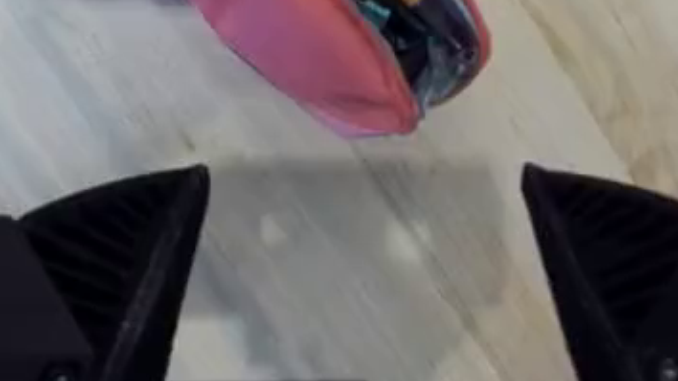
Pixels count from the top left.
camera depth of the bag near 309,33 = 33.4cm.
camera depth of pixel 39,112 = 38.9cm.
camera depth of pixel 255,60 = 37.5cm.
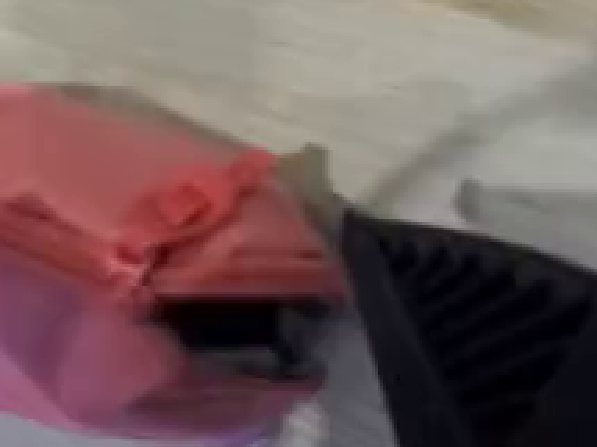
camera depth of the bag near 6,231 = 24.1cm.
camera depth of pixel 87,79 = 32.4cm.
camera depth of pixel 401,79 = 30.2cm.
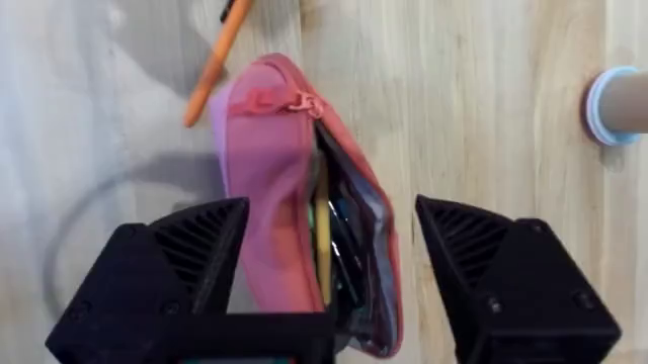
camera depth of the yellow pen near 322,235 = 24.3cm.
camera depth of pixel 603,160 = 39.5cm.
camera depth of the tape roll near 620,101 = 35.2cm.
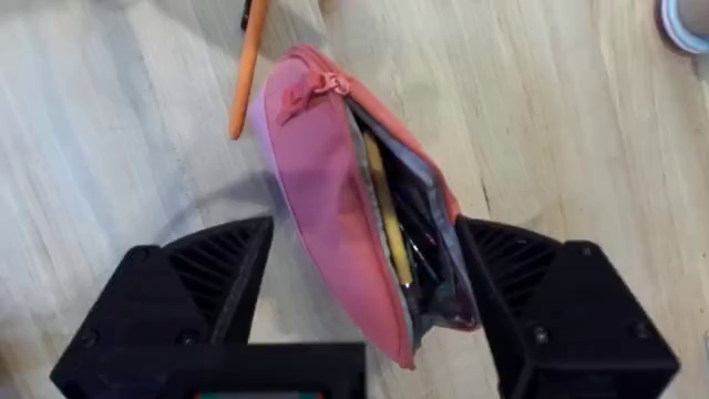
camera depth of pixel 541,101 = 34.9cm.
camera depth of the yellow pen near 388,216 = 25.7cm.
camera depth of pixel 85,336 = 11.1cm.
